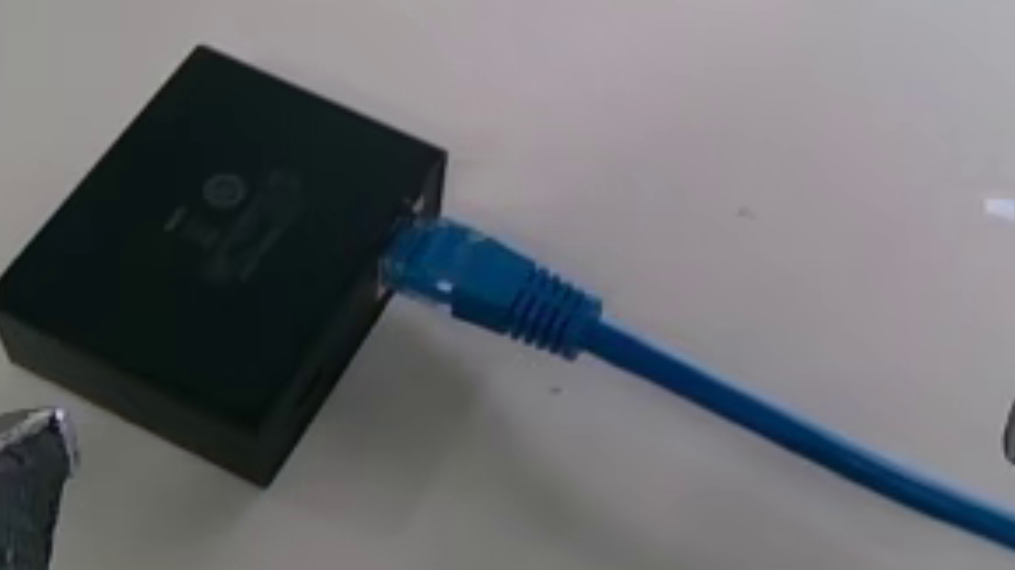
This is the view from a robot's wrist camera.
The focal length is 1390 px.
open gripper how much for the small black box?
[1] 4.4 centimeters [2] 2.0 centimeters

1

